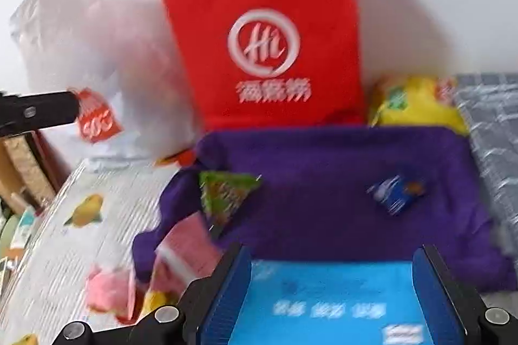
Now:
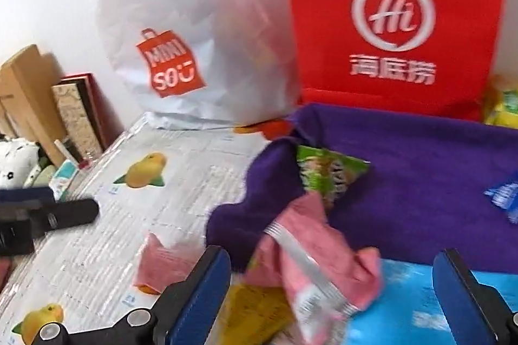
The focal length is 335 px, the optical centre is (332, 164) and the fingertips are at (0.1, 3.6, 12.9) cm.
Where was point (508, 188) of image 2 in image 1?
[389, 183]
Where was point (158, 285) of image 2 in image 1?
[104, 304]
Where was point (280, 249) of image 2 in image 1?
[166, 263]
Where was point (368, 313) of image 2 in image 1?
[255, 308]
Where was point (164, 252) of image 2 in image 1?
[105, 277]
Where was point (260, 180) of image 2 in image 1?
[169, 207]
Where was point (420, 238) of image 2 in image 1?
[306, 239]
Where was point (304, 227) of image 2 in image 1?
[180, 244]
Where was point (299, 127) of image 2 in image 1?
[200, 155]
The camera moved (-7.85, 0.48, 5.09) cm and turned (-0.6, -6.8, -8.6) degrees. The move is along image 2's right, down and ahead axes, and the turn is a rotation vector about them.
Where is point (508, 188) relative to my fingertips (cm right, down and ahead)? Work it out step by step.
Same point in image 1: (389, 183)
Lens distortion: too large to triangulate
Depth by eye: about 30.8 cm
Right of the camera: about 18.0 cm
Down from the camera: about 2.5 cm
Offset = (right, down, depth) - fingertips = (18.0, 2.5, 30.8) - (0.1, 3.6, 12.9) = (17.9, -1.1, 17.9) cm
Would closing now pinch that exact spot? no
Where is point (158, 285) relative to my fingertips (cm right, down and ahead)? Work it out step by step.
Same point in image 1: (104, 304)
Lens distortion: too large to triangulate
Depth by eye: about 24.5 cm
Right of the camera: about -14.9 cm
Down from the camera: about 10.4 cm
Offset = (right, down, depth) - fingertips = (-14.9, 10.4, 24.5) - (0.1, 3.6, 12.9) = (-15.0, 6.8, 11.6) cm
Would closing now pinch that exact spot? no
